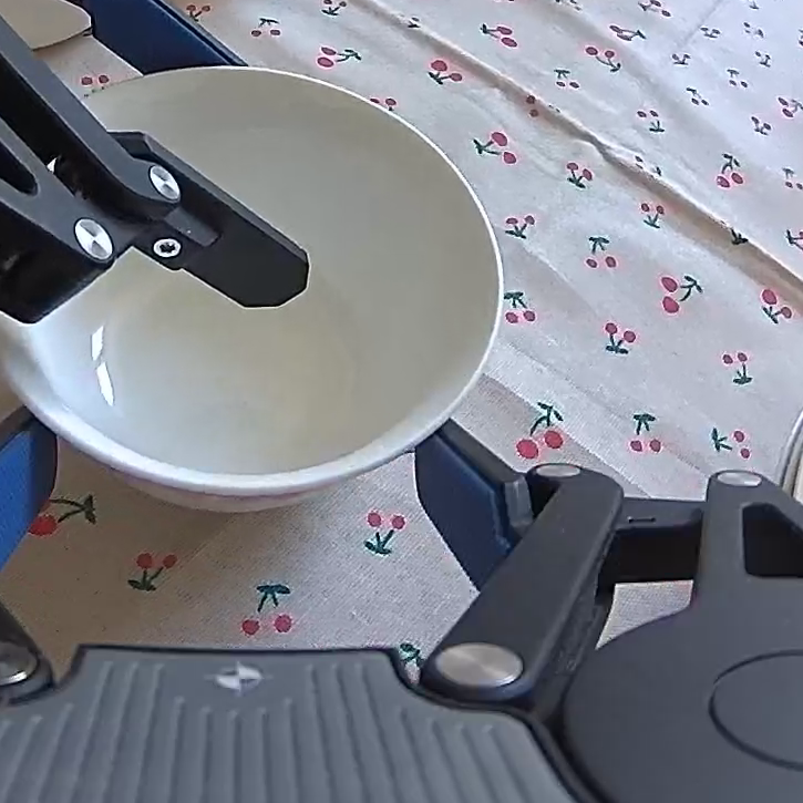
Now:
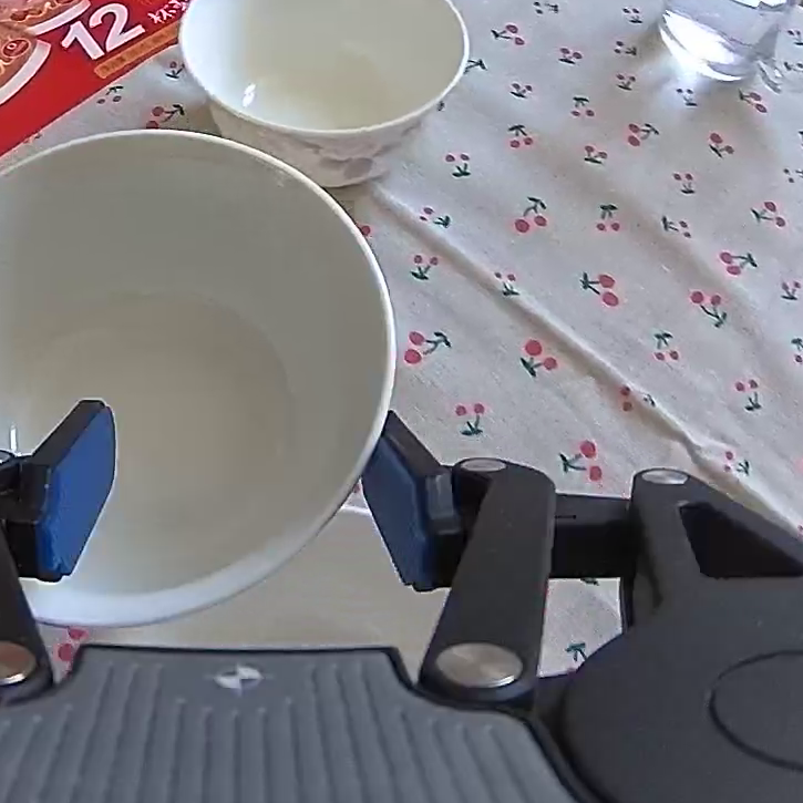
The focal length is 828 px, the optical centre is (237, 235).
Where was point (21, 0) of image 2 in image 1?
out of view
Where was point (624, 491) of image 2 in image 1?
[539, 173]
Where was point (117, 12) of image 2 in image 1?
out of view
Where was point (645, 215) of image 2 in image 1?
out of view
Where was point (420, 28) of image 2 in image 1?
out of view
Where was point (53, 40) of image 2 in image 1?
out of view
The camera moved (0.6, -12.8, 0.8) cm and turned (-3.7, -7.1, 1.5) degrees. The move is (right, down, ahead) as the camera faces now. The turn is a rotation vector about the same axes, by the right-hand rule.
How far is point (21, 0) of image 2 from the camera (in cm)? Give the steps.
Match in image 1: out of view, so can't triangulate
Depth ≈ 46.7 cm
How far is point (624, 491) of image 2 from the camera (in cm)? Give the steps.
Match in image 1: (539, 173)
Lens distortion: too large to triangulate
Depth ≈ 24.7 cm
